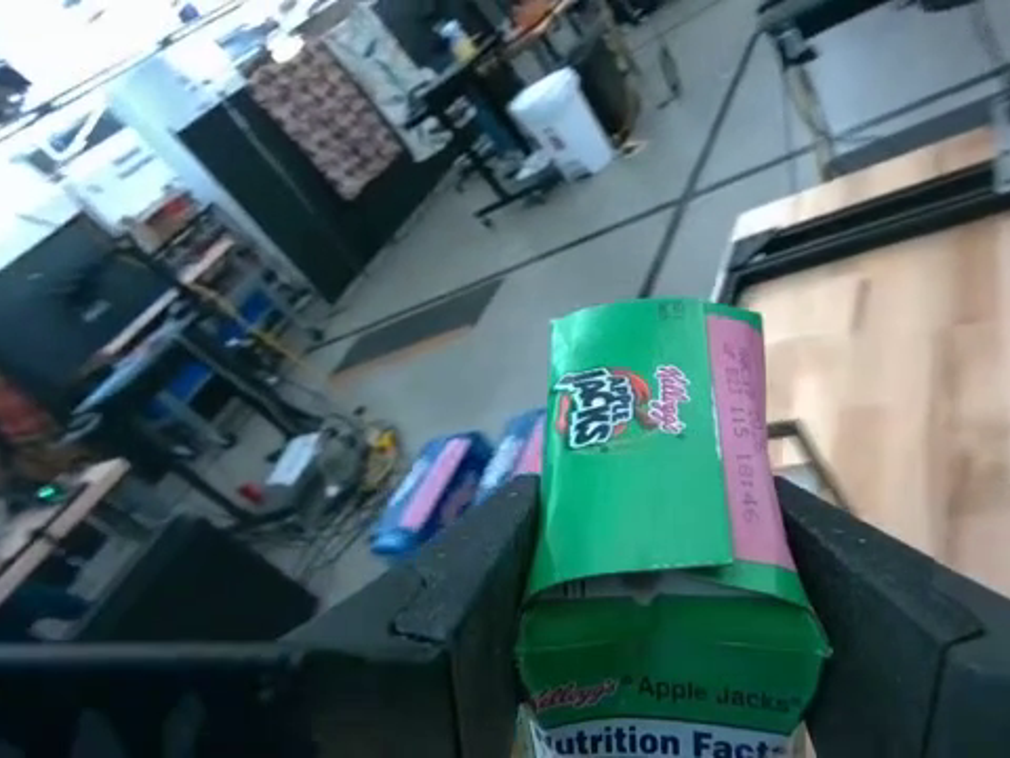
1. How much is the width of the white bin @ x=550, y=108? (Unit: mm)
Around 383 millimeters across.
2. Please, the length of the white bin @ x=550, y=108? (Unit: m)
Probably 0.617 meters.
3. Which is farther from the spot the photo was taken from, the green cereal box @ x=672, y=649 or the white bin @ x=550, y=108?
The white bin, I'd say.
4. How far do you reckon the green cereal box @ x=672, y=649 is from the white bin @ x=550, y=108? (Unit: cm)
Approximately 443.3 centimeters.
